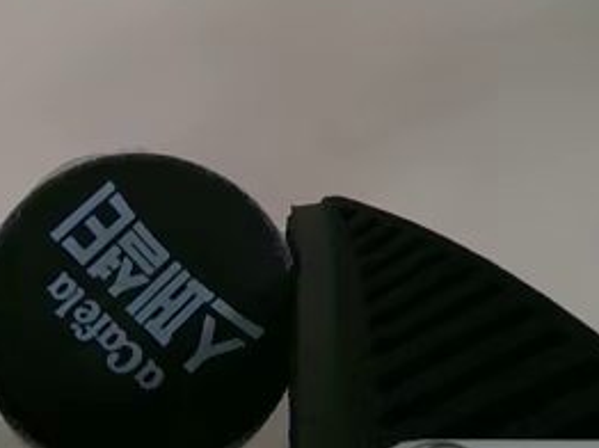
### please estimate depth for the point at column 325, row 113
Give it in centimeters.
around 35.5 centimeters

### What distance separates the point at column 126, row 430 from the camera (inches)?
around 4.1 inches

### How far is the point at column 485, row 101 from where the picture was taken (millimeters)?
around 371 millimeters

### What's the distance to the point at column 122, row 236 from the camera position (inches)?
around 4.3 inches

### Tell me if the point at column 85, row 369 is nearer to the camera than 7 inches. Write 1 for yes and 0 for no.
1

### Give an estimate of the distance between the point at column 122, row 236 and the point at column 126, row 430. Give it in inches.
around 0.9 inches

